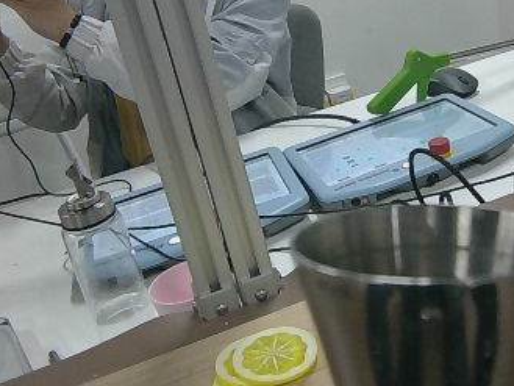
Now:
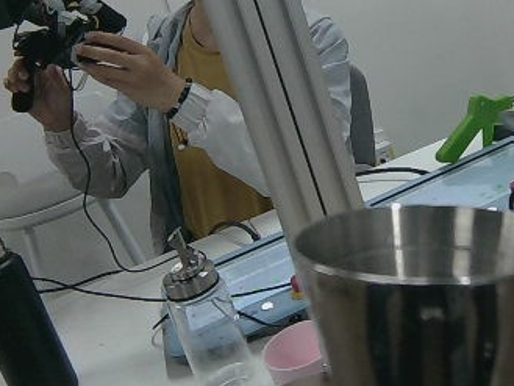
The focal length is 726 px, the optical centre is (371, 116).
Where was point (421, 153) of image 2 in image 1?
[359, 103]
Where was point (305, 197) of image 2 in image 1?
[177, 134]
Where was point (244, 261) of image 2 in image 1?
[164, 195]
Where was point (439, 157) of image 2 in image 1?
[371, 107]
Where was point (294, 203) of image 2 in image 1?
[168, 145]
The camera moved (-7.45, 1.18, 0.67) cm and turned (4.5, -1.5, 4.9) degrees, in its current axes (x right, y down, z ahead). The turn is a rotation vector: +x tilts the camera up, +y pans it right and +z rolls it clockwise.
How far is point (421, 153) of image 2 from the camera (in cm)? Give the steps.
Same point in image 1: (359, 103)
Lens distortion: small
Without the rotation = (359, 103) rotated by (-4.5, 1.5, -4.9) degrees = (379, 160)
Parallax in x = 379 - 421 = -42 px
Pixels from centre = 379 - 371 = 8 px
Depth = (focal length × move right - pixels from centre × move ahead) / parallax = (726 × (-7.45) - 8 × 0.67) / (-42) = (-5408.7 - 5.36) / (-42) = -5414.06 / (-42) = 128.9 cm
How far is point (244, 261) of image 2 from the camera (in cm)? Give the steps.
Same point in image 1: (164, 195)
Lens distortion: small
Without the rotation = (164, 195) rotated by (-4.5, 1.5, -4.9) degrees = (192, 269)
Parallax in x = 192 - 244 = -52 px
Pixels from centre = 192 - 371 = -179 px
Depth = (focal length × move right - pixels from centre × move ahead) / parallax = (726 × (-7.45) - (-179) × 0.67) / (-52) = (-5408.7 - (-119.93)) / (-52) = -5288.77 / (-52) = 101.7 cm
